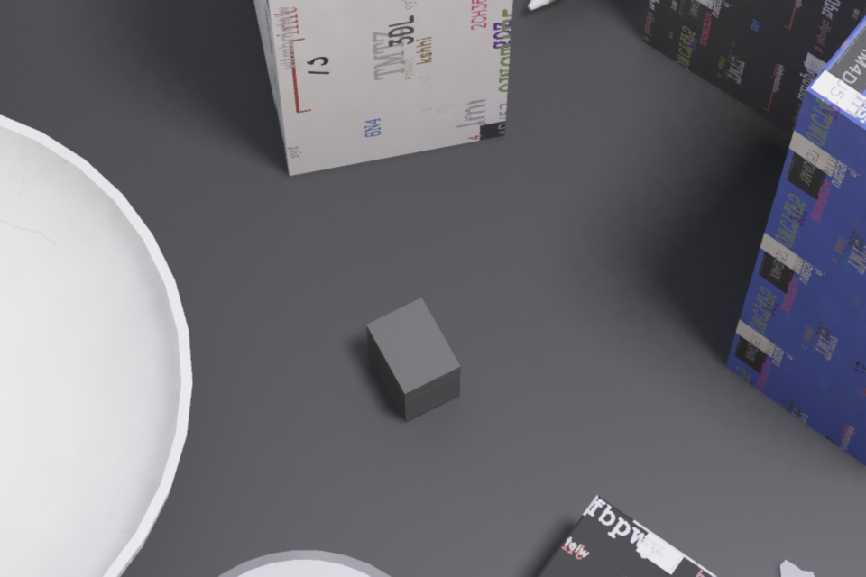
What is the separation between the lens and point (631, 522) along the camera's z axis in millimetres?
788

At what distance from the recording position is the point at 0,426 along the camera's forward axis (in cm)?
83.1

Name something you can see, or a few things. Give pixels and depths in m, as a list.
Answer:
- block [413,360]: 0.815 m

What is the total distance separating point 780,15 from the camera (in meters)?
0.813

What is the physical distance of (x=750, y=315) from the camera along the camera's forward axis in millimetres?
797

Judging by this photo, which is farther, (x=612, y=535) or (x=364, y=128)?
(x=364, y=128)

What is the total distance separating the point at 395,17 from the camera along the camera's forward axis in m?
0.781

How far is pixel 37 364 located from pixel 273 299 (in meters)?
0.075

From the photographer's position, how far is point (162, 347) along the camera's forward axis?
31.83 inches

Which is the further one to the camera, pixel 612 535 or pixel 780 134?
pixel 780 134

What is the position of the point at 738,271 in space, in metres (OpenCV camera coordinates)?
(0.095, -0.005, 0.855)

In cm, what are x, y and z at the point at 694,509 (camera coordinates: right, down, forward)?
(7.8, 6.6, 82.6)

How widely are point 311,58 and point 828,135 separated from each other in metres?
0.181

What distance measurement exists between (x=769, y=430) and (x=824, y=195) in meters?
0.149

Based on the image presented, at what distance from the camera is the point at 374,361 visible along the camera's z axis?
32.94 inches

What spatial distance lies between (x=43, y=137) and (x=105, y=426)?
8.8 centimetres

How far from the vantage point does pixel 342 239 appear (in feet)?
2.817
